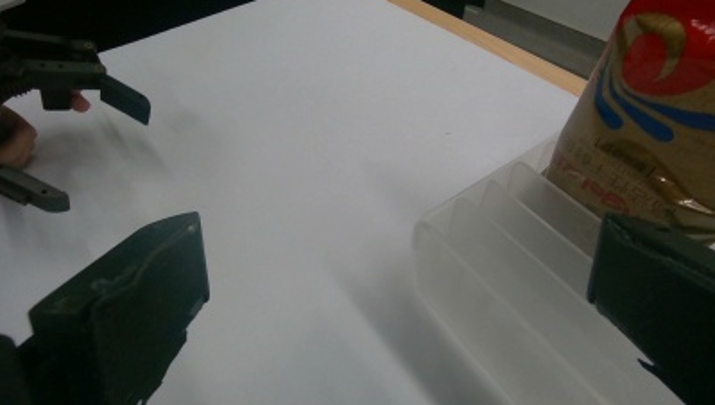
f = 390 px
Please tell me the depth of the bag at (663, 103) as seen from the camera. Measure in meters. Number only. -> 0.137
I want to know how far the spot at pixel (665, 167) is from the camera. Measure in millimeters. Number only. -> 151
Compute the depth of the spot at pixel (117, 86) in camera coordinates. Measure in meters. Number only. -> 0.297
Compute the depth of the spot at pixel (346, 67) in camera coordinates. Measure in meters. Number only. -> 0.409
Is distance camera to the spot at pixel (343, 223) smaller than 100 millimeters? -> nope
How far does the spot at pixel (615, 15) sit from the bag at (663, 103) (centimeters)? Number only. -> 151.5
